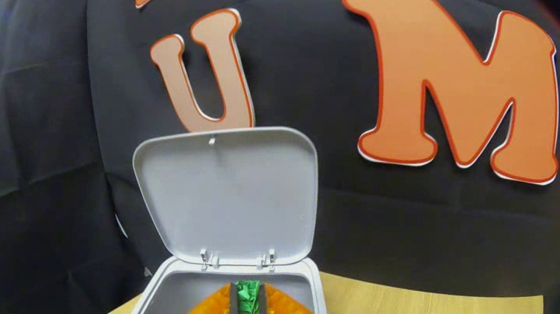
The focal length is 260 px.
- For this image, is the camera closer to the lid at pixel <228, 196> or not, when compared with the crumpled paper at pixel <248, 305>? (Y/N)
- N
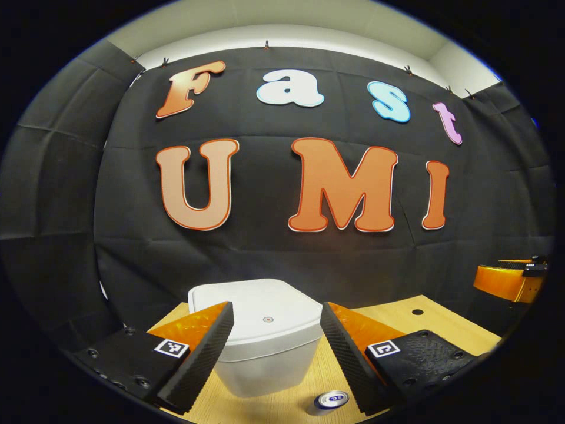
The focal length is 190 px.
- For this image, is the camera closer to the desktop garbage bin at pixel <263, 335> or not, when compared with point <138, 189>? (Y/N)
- Y
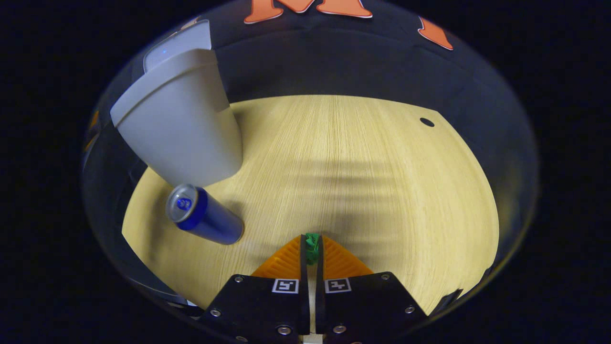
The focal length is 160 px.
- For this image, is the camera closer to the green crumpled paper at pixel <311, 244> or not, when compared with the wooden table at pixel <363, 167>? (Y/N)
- Y
